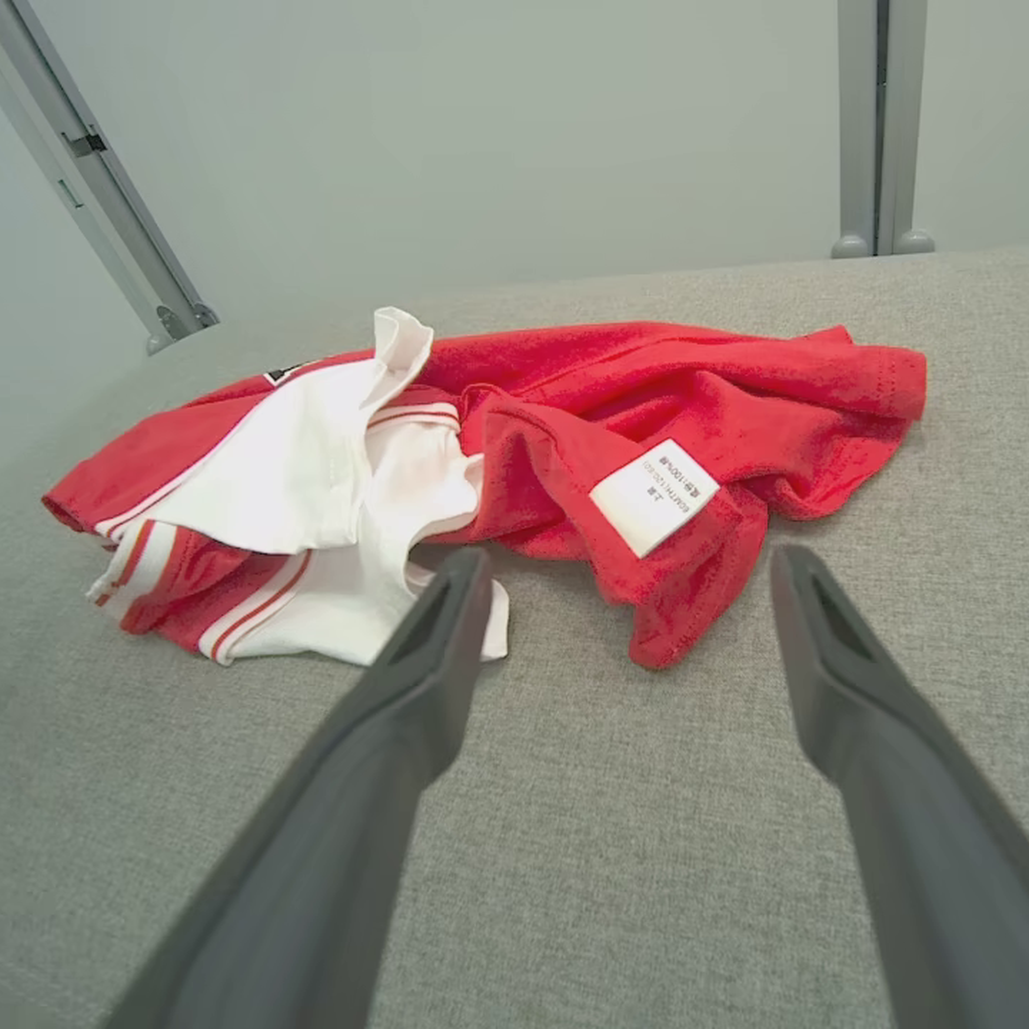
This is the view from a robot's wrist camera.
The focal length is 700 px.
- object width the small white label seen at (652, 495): 3.2 cm.
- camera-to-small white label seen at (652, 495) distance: 21.5 cm.
